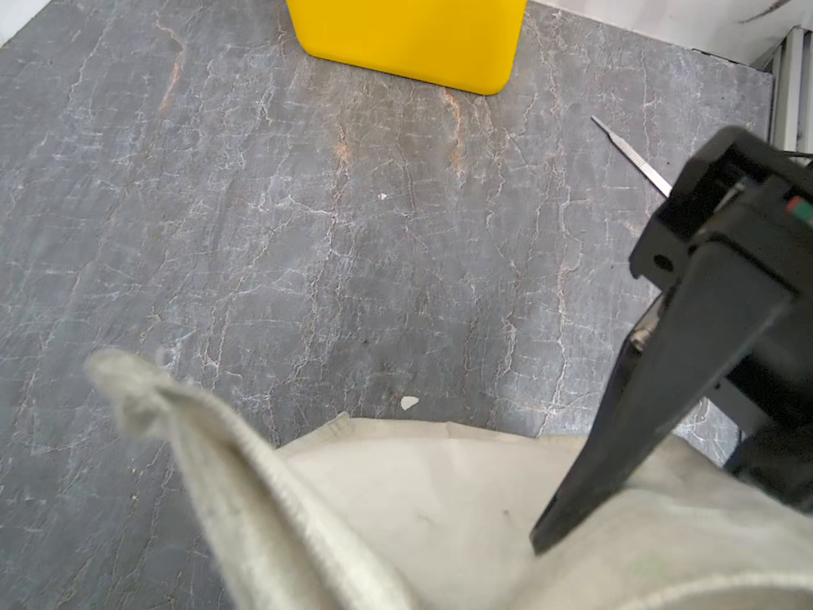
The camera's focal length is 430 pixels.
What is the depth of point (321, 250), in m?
0.322
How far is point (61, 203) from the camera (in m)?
0.326
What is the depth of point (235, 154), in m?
0.346
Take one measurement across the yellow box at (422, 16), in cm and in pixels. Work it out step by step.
Real span ~ 18.5 cm
Edges: (291, 16), (522, 16)
Span in the image = 522 - 291 = 231 px
